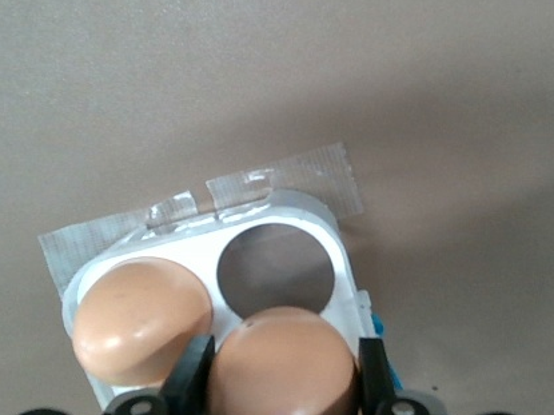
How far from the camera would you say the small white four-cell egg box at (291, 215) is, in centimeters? 18.0 cm.
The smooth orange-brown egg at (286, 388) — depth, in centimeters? 13.7 cm.
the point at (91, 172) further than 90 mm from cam Yes.
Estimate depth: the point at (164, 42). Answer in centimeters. 19.8 cm.
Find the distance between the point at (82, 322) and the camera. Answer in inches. 6.5 in.
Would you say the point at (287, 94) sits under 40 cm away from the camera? Yes.
